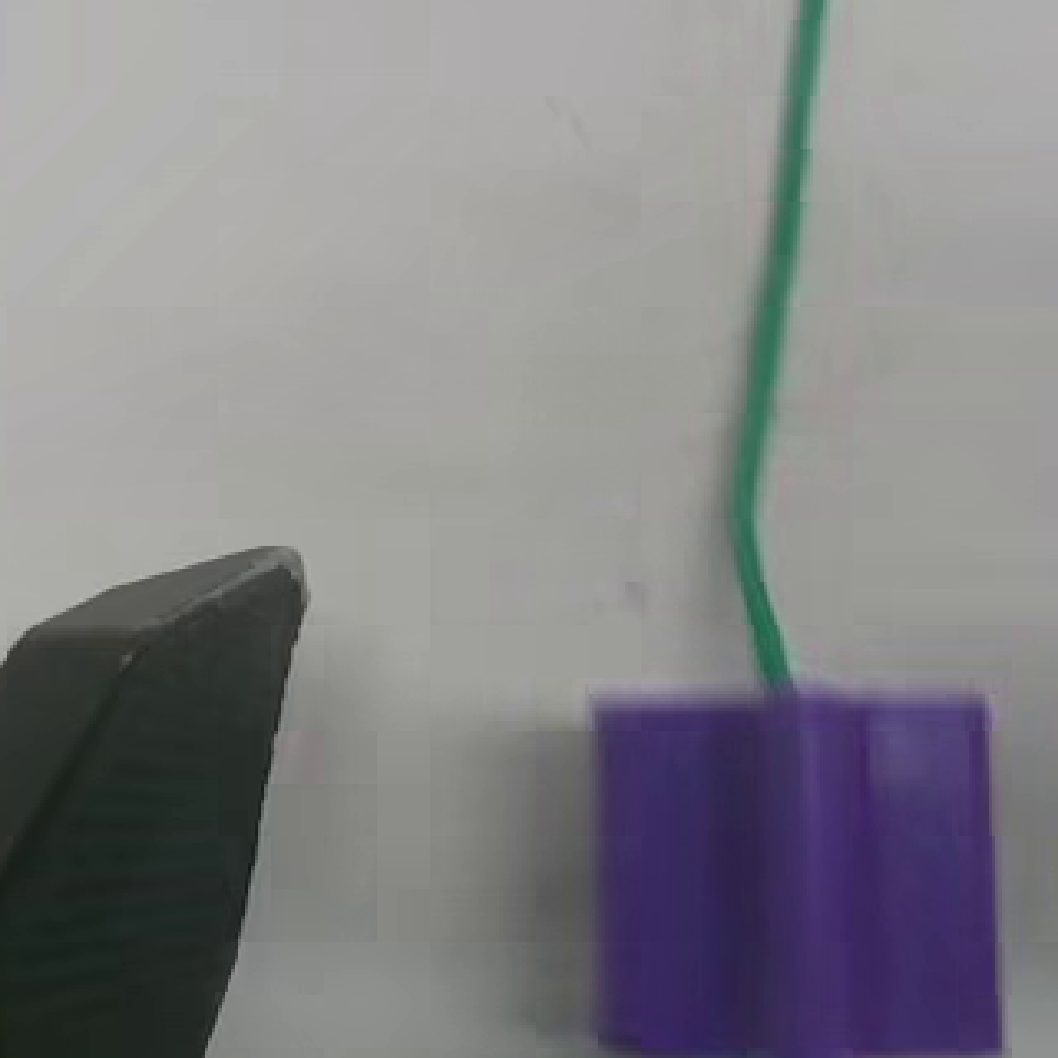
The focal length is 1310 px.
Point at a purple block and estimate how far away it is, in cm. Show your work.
Position in the image: (791, 844)
Opposite edges: (598, 891), (991, 887)
Size in pixels = sqrt((991 - 598)^2 + (891 - 887)^2) = 393 px
Actual size ≈ 2.9 cm
Depth = focal length * actual size / size in pixels = 1310 * 2.9 / 393 = 9.7 cm
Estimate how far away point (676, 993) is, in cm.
9.4
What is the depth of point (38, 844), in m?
0.061
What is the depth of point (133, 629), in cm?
7.4
